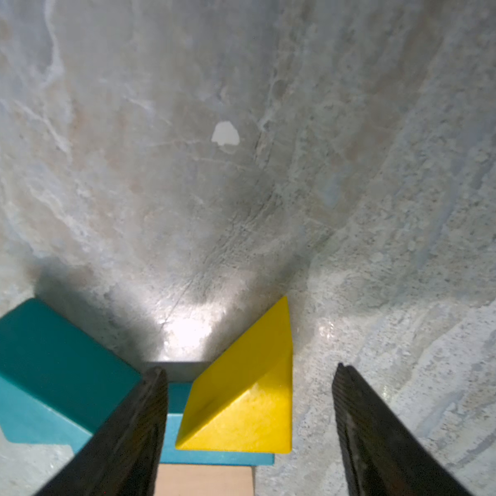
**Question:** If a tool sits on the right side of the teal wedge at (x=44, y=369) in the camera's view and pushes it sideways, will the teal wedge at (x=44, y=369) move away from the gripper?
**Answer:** yes

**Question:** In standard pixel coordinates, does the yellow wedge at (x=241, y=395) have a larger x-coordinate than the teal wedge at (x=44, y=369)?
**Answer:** yes

